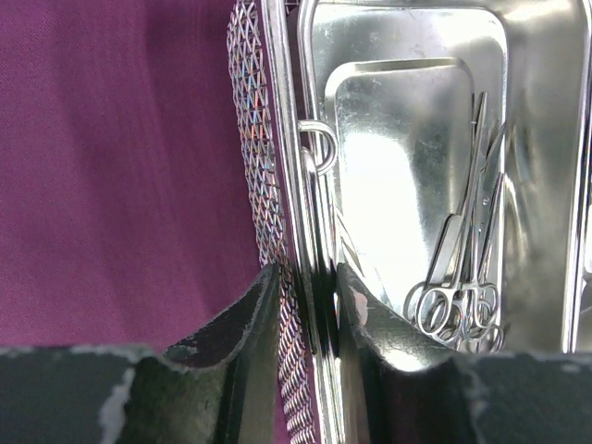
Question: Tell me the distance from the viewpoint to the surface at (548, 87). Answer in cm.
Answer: The camera is 21.3 cm from the surface at (548, 87).

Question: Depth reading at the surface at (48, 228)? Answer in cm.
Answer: The depth is 15.1 cm.

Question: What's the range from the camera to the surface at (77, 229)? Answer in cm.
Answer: About 15.5 cm from the camera.

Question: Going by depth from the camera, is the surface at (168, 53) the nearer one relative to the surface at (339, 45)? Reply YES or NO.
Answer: YES.

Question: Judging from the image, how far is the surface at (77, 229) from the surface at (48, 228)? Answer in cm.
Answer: Roughly 0.9 cm.

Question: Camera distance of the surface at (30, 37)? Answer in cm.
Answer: I'd estimate 13.8 cm.

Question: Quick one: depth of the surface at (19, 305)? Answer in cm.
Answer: It's roughly 15.2 cm from the lens.

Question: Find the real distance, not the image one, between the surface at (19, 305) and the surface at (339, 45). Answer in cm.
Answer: Around 16.8 cm, point to point.

